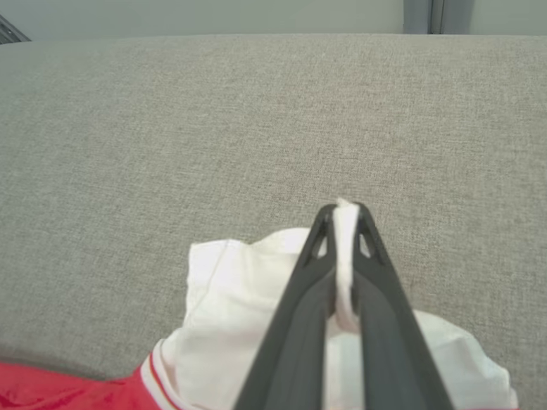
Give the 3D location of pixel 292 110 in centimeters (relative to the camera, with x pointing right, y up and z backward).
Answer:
(1.2, 6.1, -22.4)

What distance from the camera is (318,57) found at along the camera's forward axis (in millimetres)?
244

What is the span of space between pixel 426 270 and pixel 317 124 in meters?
0.108

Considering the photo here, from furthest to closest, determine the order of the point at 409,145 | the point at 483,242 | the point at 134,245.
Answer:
the point at 134,245
the point at 409,145
the point at 483,242

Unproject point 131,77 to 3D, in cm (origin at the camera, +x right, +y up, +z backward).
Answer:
(-11.4, 10.4, -29.4)

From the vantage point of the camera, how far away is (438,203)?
166mm

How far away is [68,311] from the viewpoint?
21.4 cm

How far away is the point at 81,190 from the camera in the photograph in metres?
0.249

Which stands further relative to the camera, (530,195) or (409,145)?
(409,145)

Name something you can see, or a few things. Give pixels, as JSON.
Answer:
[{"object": "white sleeve", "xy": [231, 271]}]

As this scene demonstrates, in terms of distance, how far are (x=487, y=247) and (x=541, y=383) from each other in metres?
0.058

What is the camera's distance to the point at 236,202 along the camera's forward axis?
8.07 inches

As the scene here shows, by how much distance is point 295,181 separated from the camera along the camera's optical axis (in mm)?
198

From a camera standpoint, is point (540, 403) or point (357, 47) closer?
point (540, 403)

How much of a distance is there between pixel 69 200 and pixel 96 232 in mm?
38

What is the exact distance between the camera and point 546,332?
131 mm

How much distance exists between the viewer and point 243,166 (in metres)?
0.214

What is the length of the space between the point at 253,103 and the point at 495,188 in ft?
0.523
